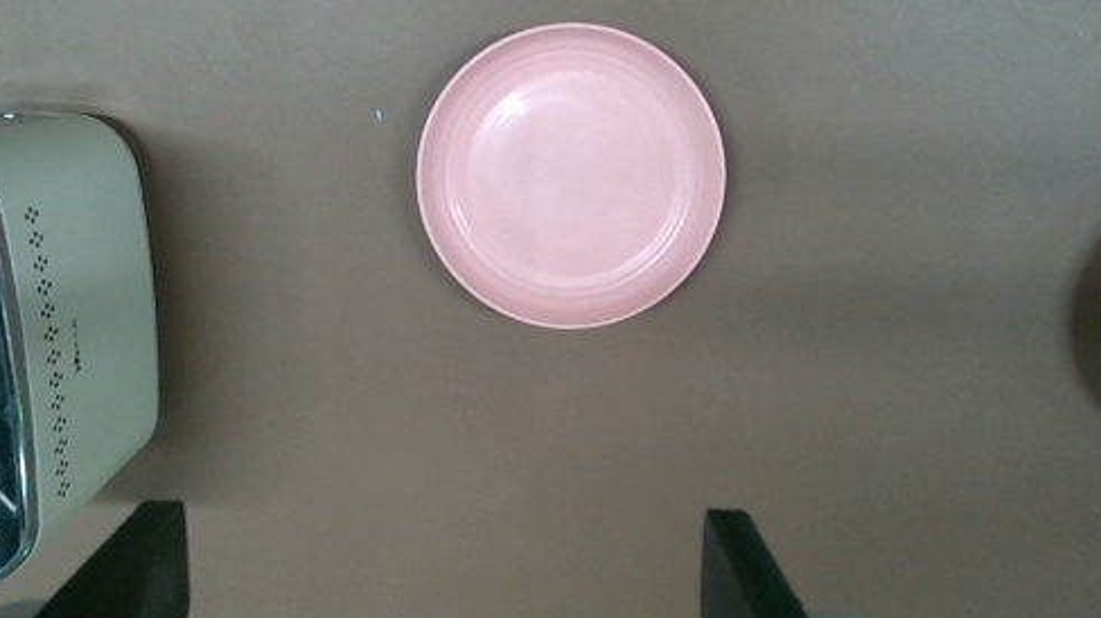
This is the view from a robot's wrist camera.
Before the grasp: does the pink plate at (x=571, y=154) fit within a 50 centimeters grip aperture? Yep.
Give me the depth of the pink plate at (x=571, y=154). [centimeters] Close to 58 centimeters.
